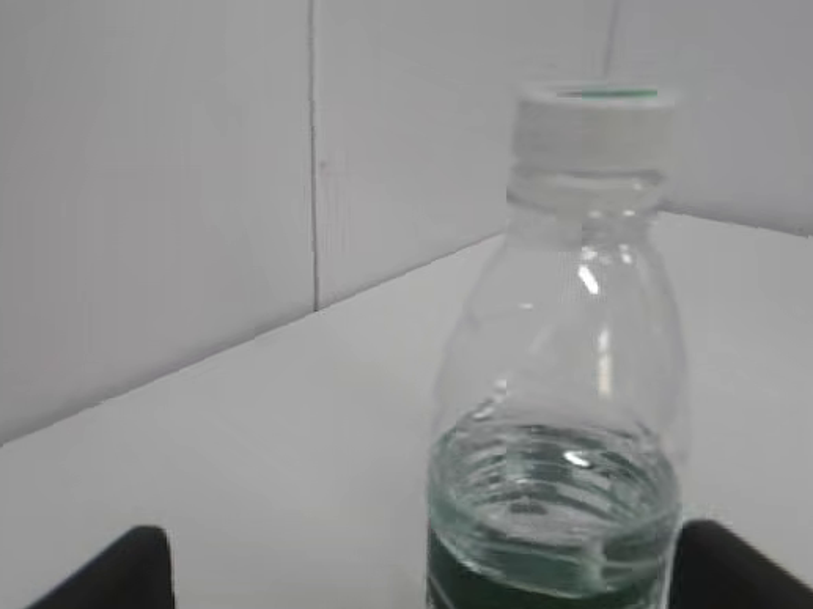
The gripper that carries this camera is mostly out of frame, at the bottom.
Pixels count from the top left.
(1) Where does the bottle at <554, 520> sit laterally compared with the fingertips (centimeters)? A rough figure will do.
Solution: right 3 cm
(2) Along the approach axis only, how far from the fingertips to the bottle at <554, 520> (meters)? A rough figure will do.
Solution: approx. 0.04 m
